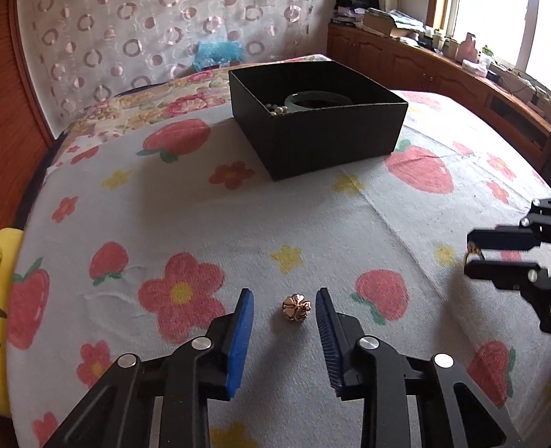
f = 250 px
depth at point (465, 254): 14.3 cm
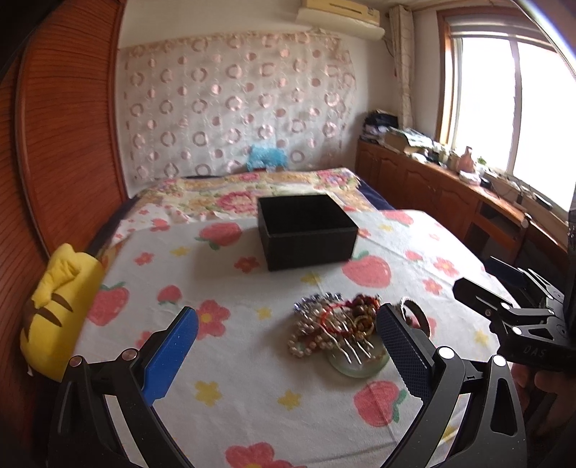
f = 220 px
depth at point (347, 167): 227.2 cm
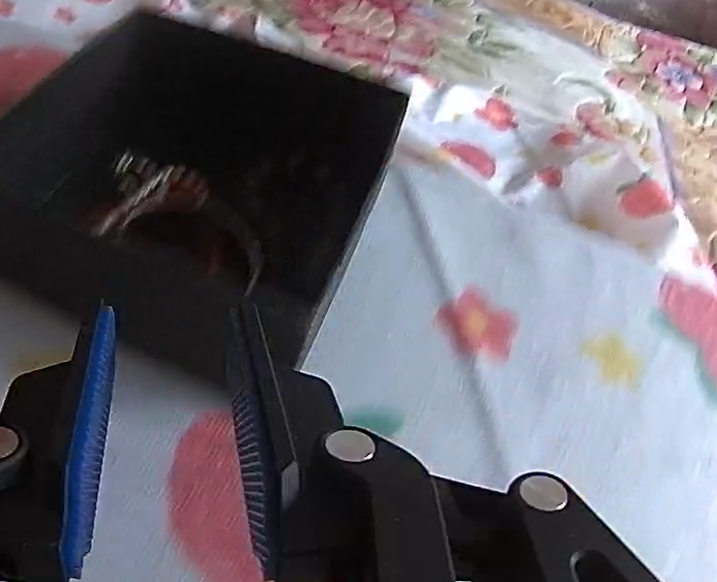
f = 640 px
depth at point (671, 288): 29.7 cm
